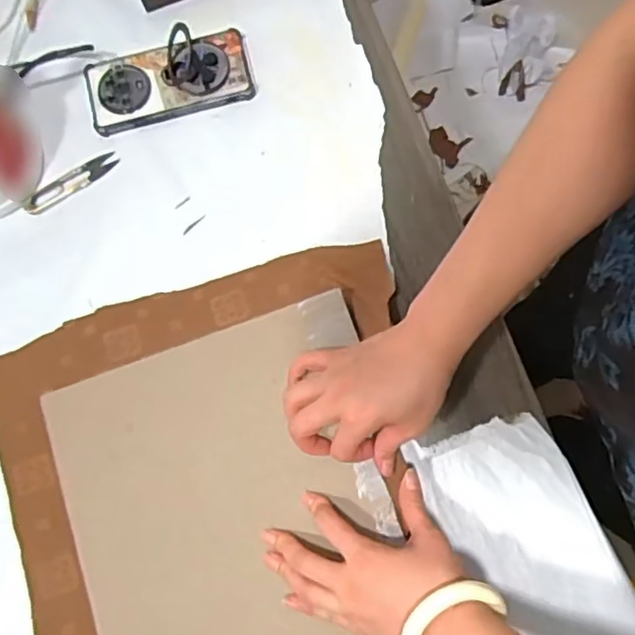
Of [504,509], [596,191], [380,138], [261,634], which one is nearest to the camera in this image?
[596,191]

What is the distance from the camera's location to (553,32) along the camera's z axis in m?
1.628

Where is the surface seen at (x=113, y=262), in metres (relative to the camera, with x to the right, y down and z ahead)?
(-0.205, -0.056, 0.620)

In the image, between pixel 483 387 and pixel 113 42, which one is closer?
pixel 483 387

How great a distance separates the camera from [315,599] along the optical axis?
479 millimetres

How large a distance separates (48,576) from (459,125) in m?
1.371

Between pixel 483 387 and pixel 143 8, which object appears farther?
pixel 143 8

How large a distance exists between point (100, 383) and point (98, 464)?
0.070 metres

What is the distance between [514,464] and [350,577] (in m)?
0.204

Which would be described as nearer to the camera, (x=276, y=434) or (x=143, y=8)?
(x=276, y=434)

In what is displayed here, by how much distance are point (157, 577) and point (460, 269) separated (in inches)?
13.94

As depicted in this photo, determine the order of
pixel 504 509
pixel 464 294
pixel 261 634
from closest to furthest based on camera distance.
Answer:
pixel 464 294 < pixel 261 634 < pixel 504 509

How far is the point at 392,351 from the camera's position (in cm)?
46.9

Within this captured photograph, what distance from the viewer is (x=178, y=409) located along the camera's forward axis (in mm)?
551

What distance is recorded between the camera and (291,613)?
1.688ft

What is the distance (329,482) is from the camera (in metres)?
0.539

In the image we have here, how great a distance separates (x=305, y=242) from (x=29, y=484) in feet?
1.153

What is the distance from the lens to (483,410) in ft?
1.903

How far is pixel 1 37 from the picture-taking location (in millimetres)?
714

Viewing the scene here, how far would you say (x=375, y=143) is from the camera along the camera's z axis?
25.43 inches

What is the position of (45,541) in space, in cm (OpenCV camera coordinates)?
(-25.0, 20.6, 56.7)

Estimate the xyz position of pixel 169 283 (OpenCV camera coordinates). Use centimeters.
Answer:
(-14.9, -3.4, 62.0)

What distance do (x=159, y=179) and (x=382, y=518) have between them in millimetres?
402
